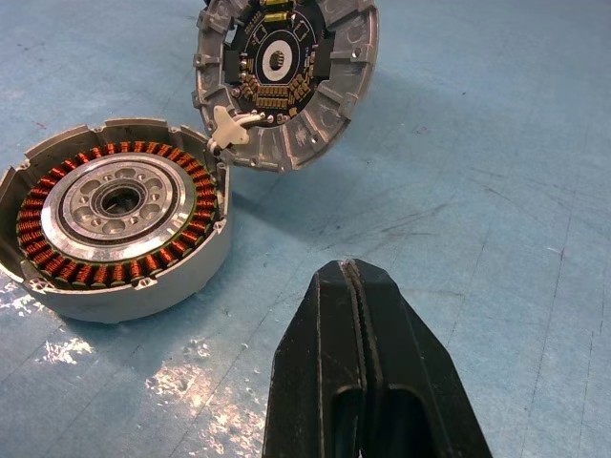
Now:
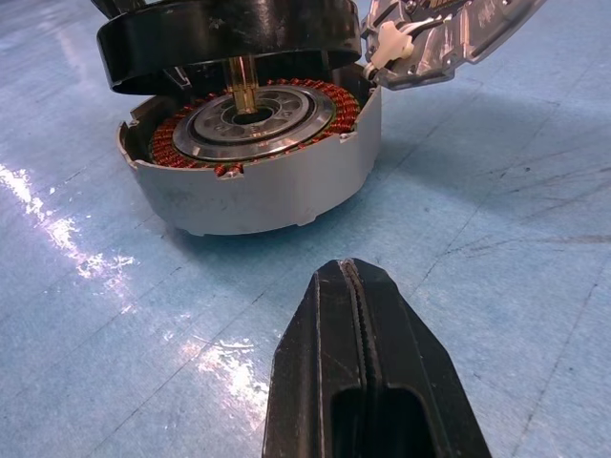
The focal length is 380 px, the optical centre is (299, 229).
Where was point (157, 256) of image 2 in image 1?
[38, 318]
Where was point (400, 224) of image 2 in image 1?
[246, 279]
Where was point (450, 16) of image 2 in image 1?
[278, 134]
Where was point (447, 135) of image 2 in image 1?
[286, 190]
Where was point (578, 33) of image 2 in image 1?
[392, 86]
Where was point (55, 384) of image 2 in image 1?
out of view
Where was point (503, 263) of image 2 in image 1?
hidden
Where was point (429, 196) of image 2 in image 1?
[268, 252]
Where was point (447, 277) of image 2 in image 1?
[275, 325]
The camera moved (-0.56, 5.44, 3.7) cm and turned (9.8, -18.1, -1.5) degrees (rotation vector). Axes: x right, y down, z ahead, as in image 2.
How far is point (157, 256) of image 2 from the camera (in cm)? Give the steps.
In image 1: (38, 318)
Lens distortion: small
With the camera's turn undone = (38, 318) rotated by (-9.8, 18.1, 1.5) degrees = (177, 367)
Parallax in y = 367 - 256 = 111 px
Pixels from centre = 367 - 229 = 138 px
Depth = (focal length * move down - pixels from centre * move ahead) / parallax = (380 * 5.44 - 138 * 3.7) / 111 = (2067.2 - 510.6) / 111 = 1556.6 / 111 = 14.0 cm
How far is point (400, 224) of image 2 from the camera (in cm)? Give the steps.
In image 1: (246, 279)
Lens distortion: small
With the camera's turn undone = (246, 279) rotated by (-9.8, 18.1, 1.5) degrees = (365, 348)
Parallax in y = 348 - 224 = 124 px
Pixels from centre = 348 - 229 = 119 px
Depth = (focal length * move down - pixels from centre * move ahead) / parallax = (380 * 5.44 - 119 * 3.7) / 124 = (2067.2 - 440.3) / 124 = 1626.9 / 124 = 13.1 cm
